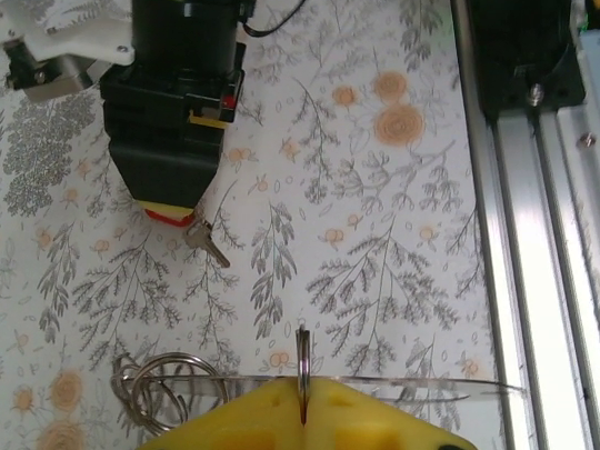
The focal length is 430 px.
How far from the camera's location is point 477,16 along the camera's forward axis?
1.191 feet

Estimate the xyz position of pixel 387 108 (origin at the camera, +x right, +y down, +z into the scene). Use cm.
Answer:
(7.2, -9.7, 36.4)

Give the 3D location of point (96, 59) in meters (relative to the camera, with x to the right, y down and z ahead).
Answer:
(-0.115, -0.093, 0.245)

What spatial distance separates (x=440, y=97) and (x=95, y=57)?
257 millimetres

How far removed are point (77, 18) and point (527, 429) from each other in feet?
1.936

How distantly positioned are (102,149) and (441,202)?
314 mm

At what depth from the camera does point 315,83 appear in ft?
1.280

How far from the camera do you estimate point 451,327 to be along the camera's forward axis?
287mm

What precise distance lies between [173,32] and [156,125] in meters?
0.047

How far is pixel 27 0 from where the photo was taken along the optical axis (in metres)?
0.539

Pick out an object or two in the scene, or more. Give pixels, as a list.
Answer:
- keyring (302, 356)

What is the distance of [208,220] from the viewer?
359 millimetres

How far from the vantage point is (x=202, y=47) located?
226 millimetres

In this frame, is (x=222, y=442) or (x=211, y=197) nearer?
(x=222, y=442)

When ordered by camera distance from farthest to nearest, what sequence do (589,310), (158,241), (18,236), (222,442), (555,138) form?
(18,236)
(158,241)
(555,138)
(589,310)
(222,442)

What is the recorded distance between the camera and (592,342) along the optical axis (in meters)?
0.266

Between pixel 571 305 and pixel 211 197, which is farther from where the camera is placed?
pixel 211 197

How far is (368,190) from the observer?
0.339 m
